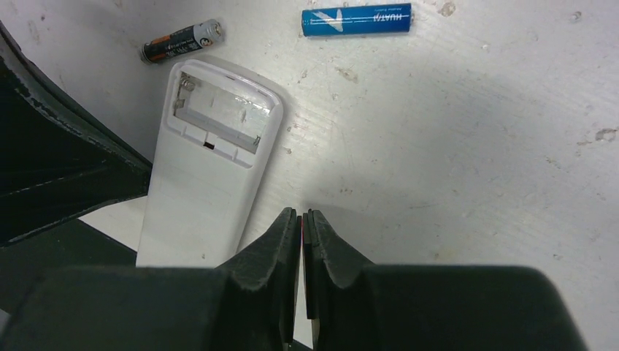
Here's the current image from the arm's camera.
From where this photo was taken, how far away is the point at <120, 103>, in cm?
about 17.3 centimetres
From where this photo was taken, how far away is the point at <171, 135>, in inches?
about 6.0 inches
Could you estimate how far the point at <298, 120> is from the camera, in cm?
about 15.0 centimetres
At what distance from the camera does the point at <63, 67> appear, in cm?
about 17.5 centimetres
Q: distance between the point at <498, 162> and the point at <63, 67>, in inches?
about 9.0 inches
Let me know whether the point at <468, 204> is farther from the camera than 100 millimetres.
yep
